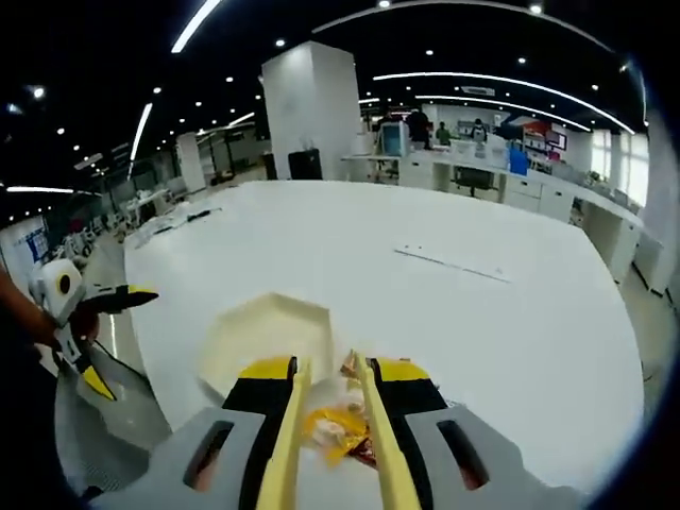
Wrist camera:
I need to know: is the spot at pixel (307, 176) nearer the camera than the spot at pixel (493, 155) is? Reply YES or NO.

NO.

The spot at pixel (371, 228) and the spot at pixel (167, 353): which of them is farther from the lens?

The spot at pixel (371, 228) is the more distant one.

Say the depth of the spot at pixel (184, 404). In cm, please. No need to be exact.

It's roughly 22 centimetres from the lens.

